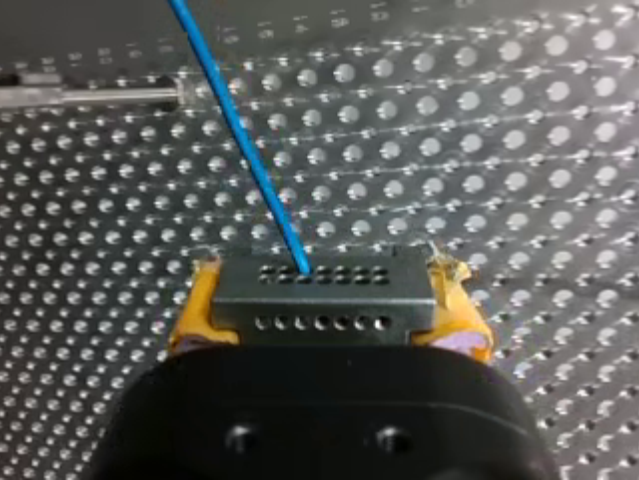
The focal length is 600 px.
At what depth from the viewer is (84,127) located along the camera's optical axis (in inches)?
14.42

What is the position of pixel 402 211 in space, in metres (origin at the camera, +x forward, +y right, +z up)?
(0.318, 0.044, 0.015)

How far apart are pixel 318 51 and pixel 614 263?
18.8 cm

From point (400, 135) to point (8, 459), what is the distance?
1.262 ft

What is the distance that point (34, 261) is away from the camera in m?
0.40

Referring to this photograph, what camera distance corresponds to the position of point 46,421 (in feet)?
1.43

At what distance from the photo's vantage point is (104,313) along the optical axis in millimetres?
394

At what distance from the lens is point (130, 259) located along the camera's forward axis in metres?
0.38

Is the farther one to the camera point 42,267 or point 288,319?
point 42,267

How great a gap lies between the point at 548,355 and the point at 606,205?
0.09 m

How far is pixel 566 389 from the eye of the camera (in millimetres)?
337

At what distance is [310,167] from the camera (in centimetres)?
32.7

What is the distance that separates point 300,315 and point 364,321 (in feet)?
0.04

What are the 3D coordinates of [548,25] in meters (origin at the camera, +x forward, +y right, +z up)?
(0.294, 0.111, 0.104)

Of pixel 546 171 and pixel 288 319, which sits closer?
pixel 288 319

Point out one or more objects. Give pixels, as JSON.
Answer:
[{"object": "dark connector", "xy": [320, 291]}, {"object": "blue cable", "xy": [240, 141]}]

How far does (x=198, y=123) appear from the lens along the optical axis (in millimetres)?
340
